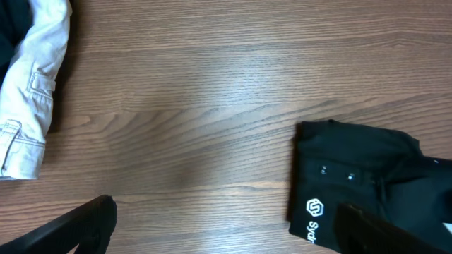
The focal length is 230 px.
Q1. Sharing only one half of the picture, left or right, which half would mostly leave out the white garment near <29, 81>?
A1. right

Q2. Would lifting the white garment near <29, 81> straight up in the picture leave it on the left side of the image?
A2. yes

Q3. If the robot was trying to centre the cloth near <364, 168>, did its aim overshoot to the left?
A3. yes

